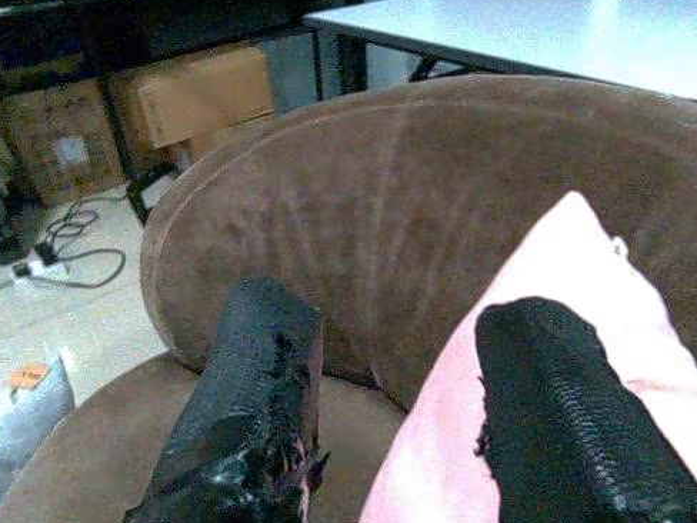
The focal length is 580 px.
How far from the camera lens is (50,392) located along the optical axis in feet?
2.546

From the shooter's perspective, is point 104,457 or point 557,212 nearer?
point 557,212

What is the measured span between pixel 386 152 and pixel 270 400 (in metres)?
0.560

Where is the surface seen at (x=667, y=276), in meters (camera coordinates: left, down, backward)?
(-0.228, 0.011, -0.410)

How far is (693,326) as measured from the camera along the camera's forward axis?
0.390 meters

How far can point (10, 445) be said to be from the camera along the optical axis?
2.302ft

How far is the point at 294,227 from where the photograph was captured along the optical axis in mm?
650

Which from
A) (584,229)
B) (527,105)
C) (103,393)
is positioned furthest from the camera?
(103,393)

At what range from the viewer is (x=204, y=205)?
0.662 metres

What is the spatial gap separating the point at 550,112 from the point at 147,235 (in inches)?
18.39

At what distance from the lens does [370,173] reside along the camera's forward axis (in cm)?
61.8

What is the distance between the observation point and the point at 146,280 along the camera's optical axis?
697 mm

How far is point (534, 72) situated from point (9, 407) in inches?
29.30

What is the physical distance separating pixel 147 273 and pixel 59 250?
1244 millimetres

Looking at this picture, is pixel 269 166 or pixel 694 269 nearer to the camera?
pixel 694 269

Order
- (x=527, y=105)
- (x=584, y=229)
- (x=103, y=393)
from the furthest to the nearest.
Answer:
(x=103, y=393), (x=527, y=105), (x=584, y=229)

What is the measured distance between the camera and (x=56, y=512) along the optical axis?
57.0 cm

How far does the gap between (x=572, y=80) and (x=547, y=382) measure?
0.541 metres

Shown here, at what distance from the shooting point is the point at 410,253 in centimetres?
59.0

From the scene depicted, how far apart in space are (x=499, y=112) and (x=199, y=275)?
0.373m

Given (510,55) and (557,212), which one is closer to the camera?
(557,212)

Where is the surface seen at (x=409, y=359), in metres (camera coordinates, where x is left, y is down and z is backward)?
(-0.065, 0.103, -0.612)

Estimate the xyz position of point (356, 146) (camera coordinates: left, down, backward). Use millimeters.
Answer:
(-9, -124, -628)
